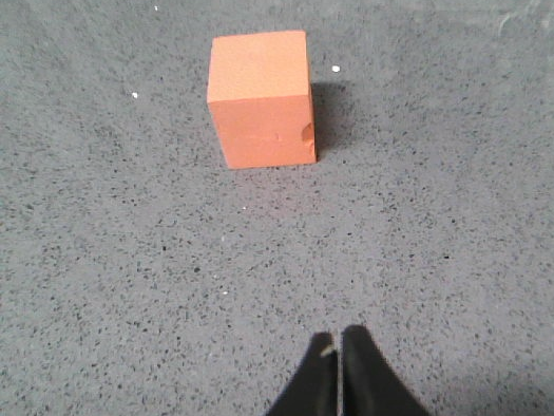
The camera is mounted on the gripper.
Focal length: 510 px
Before grasping, in my camera's picture, do I need to go up or down to point straight at the orange cube at pixel (263, 97)? up
How much left-right adjustment before the fingers are lined up with the orange cube at pixel (263, 97)? A rough figure will do. Spell it out. forty-three millimetres to the left
How far forward along the gripper's pointing direction does the orange cube at pixel (263, 97) sit relative to the gripper's fingertips? A rough figure will do. Spell it out. two hundred ten millimetres
